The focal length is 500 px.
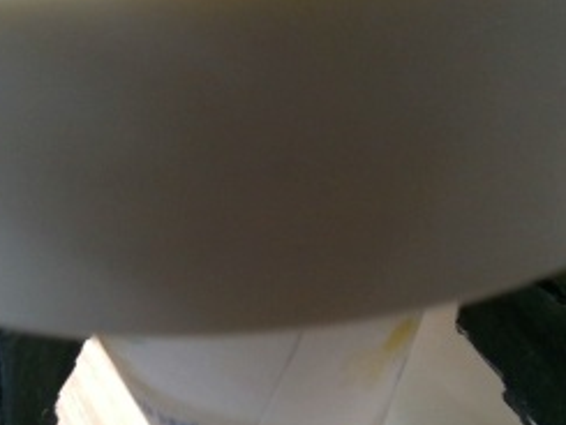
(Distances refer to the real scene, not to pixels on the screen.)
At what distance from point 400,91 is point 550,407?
0.058 metres

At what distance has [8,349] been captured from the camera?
62mm

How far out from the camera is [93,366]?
23.1 cm

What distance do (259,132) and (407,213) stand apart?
0.060 ft

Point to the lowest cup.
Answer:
(264,416)

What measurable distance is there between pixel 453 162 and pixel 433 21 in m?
0.014

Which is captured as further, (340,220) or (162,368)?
(162,368)

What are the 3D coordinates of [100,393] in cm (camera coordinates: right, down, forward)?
(-8.2, 8.2, 21.8)

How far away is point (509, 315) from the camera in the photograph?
0.273 feet

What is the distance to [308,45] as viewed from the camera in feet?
0.139

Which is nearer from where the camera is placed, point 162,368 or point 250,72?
point 250,72

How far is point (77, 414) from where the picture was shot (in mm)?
209

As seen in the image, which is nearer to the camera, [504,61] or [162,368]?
[504,61]

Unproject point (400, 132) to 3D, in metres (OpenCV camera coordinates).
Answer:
(0.011, -0.007, 0.048)

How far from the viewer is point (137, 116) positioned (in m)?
0.043

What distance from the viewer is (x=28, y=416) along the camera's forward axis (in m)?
0.067

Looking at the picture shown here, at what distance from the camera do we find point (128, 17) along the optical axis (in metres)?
0.039
